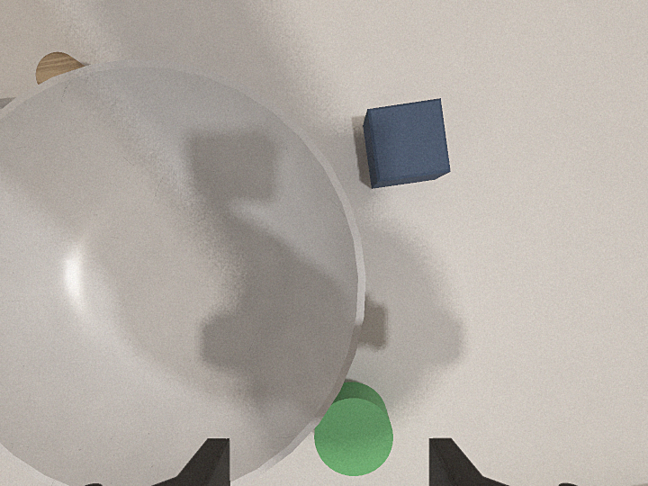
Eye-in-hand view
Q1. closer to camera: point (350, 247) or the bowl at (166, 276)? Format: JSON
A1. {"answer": "point (350, 247)"}

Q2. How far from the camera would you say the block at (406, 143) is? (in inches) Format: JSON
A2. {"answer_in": 7.2}

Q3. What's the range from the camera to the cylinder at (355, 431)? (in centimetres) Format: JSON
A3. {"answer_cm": 19.7}

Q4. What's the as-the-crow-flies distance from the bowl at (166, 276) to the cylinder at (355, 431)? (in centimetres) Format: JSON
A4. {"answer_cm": 11.5}

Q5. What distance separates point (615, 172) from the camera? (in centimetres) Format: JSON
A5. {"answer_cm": 21.3}

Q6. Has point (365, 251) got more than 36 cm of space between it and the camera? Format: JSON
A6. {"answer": false}

